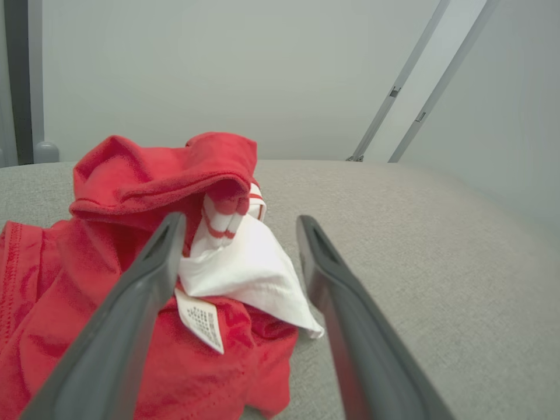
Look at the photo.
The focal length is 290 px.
the seat at (426, 244) depth from viewpoint (millimeters): 376
camera depth of the care label at (201, 320) (millimeters): 132
more distant of the spot at (311, 392) / the spot at (140, 23): spot at (140, 23)
distance from camera to the spot at (549, 236) (millimeters): 673
distance camera to the spot at (518, 281) (millimeters): 401
the spot at (259, 242) depth (from camera) (millimeters): 169
est. distance the seat at (426, 244) to the care label at (201, 320) (millimeters): 327
